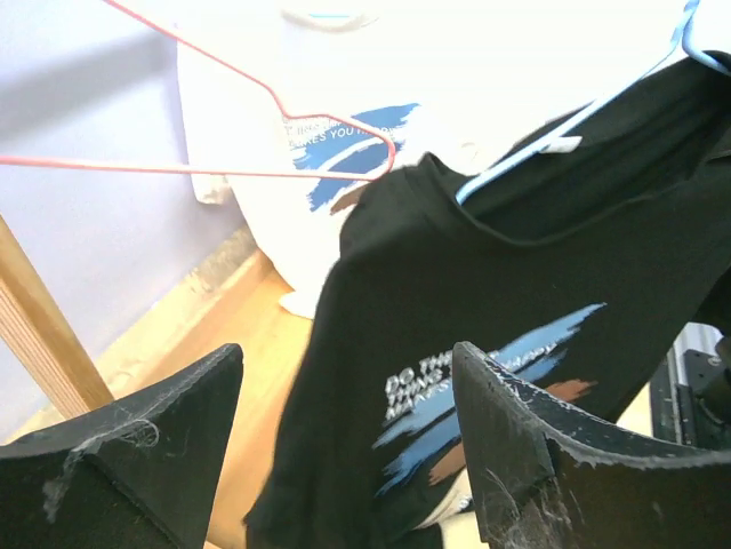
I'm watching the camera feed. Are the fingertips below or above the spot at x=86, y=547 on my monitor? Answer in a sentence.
The fingertips appear above the spot at x=86, y=547 in the shot.
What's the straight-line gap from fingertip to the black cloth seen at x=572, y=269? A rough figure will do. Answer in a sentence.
The separation between the fingertips and the black cloth seen at x=572, y=269 measures 21 cm.
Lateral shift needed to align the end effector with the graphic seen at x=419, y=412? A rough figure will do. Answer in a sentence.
For the fingers to line up with the graphic seen at x=419, y=412, the hand should shift 5 cm to the right.
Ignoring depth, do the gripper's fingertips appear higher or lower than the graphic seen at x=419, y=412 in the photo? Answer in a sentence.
The gripper's fingertips are higher in the photo.
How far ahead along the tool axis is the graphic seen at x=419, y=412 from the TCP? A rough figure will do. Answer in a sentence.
In the pointing direction, the distance still to close between the jaws and the graphic seen at x=419, y=412 is 7 cm.
